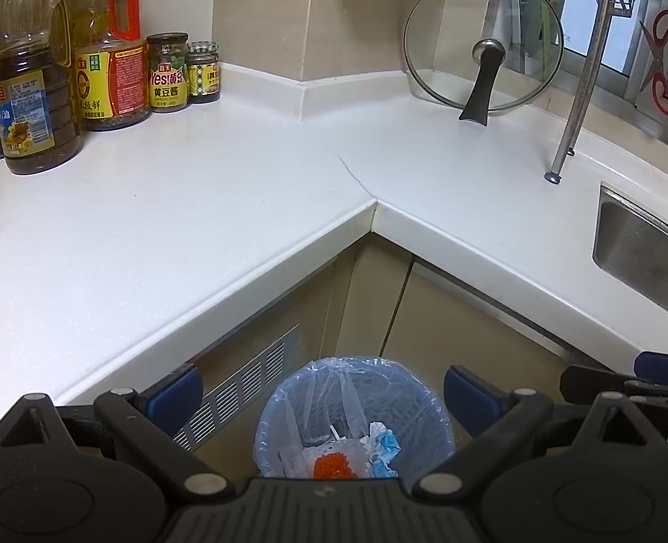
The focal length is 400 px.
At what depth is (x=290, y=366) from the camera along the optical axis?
49.5 cm

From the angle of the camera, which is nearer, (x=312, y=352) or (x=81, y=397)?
(x=81, y=397)

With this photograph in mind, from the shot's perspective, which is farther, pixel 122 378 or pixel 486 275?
pixel 486 275

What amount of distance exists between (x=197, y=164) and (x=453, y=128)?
0.46 m

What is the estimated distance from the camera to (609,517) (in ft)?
0.14

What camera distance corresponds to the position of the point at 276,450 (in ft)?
1.55

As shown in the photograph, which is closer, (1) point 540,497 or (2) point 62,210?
(1) point 540,497

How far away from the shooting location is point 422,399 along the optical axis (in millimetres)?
513

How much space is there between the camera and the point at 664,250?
590 mm

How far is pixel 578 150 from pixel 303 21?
24.43 inches

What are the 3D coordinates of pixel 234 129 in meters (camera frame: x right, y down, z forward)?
(-0.138, -0.199, 0.526)

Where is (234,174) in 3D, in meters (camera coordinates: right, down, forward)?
(-0.107, -0.105, 0.419)

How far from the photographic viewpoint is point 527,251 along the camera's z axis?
382 mm

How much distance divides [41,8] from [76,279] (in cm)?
33.3

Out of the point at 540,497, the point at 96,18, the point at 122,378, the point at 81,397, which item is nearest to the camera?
the point at 540,497

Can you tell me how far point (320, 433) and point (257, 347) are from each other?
24.7 cm

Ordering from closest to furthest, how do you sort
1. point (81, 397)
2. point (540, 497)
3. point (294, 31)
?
point (540, 497) → point (81, 397) → point (294, 31)

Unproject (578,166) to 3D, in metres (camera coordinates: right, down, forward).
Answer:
(0.479, -0.204, 0.663)

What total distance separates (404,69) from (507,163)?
33.5cm

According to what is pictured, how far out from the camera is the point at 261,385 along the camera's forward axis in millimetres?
456

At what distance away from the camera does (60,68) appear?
348mm

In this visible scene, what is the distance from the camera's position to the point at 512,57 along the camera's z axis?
74.9 cm

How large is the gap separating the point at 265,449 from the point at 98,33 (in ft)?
1.90
